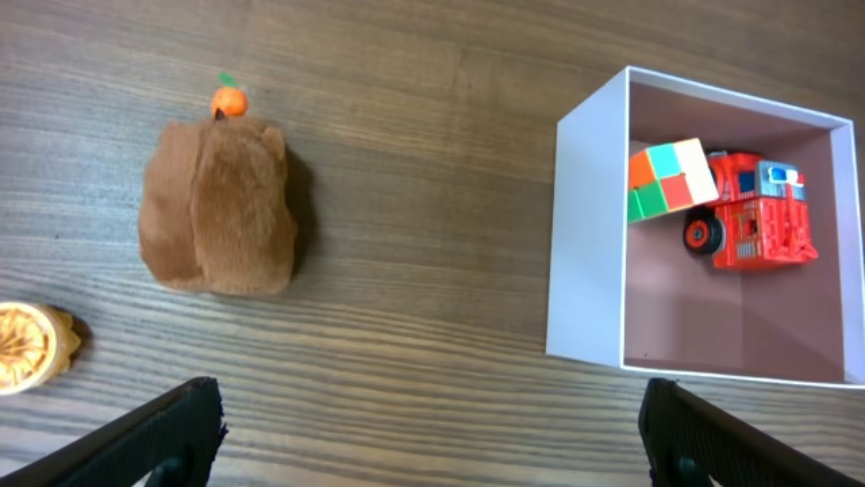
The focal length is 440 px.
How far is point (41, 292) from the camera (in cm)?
26.9
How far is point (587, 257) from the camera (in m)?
0.294
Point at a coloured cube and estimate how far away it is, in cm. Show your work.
Location: (671, 181)
Edges: (658, 147), (673, 210)
Span in pixels = √((673 − 658)² + (210 − 147)²) = 65 px
True span ≈ 4.8 cm
Distance = focal length × true span / span in pixels = 440 × 4.8 / 65 = 32.5 cm
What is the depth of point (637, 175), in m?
0.328
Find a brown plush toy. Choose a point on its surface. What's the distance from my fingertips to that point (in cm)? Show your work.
Where the fingertips would meet: pixel (429, 399), depth ≈ 9.5 cm
Brown plush toy: pixel (218, 229), depth ≈ 21.9 cm
Forward = object depth − fingertip depth = 21.9 − 9.5 = 12.4 cm
Right of the fingertips ≈ -10.7 cm
Down from the fingertips ≈ -4.1 cm
Total distance = √(forward² + right² + down²) = √(12.4² + (-10.7)² + (-4.1)²) = 16.9 cm
